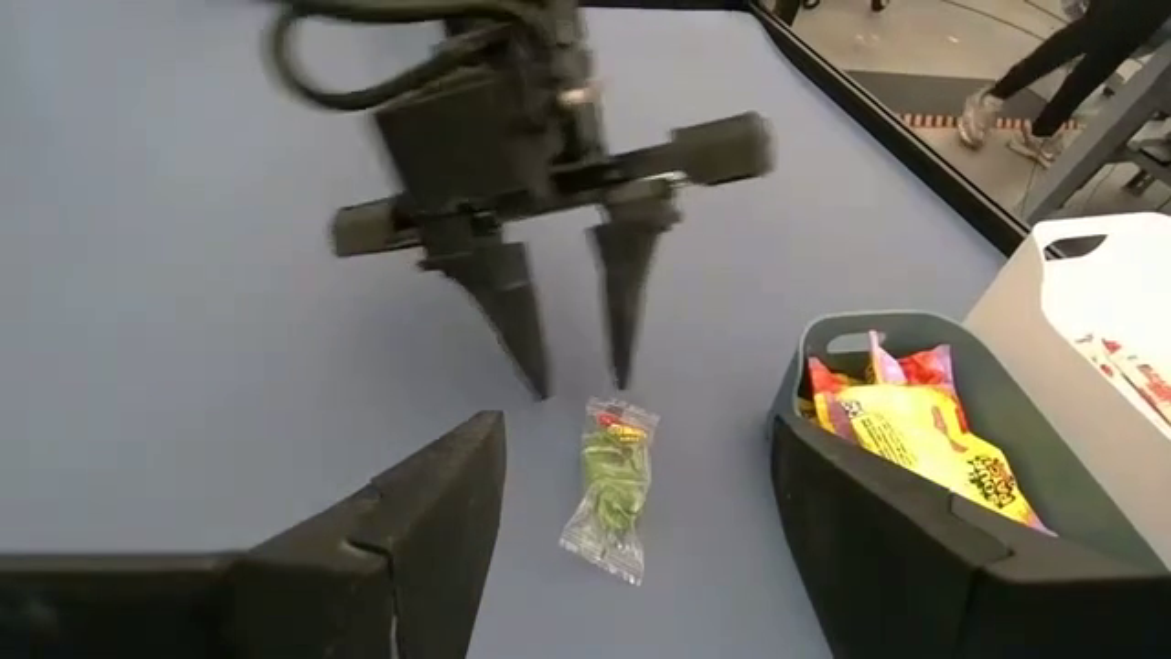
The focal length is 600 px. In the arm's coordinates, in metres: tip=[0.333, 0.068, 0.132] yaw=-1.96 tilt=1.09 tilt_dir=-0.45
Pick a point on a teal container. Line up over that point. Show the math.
Teal container: at (879, 478)
Where the gripper would land: (574, 642)
Offset right in the image ≈ 0.026 m
Offset up in the image ≈ -0.021 m (measured in the arm's xy plane; from this camera angle, the point appears above the landing spot)
Image right, in the arm's axes = (cos(yaw), sin(yaw)) = (cos(-1.96), sin(-1.96)) = (-0.379, -0.925)
Image up, in the arm's axes = (-sin(yaw), cos(yaw)) = (0.925, -0.379)
Move = offset right × image right + offset up × image up = 0.026 × (-0.379, -0.925) + (-0.021) × (0.925, -0.379) = (-0.029, -0.016) m
Goal = tip + move = (0.333, 0.068) + (-0.029, -0.016) = (0.304, 0.052) m
Length of the move = √((-0.029)² + (-0.016)²) = 0.033 m
Lined up to begin with (within 0.02 m)? 0.033 ≥ 0.02, so no
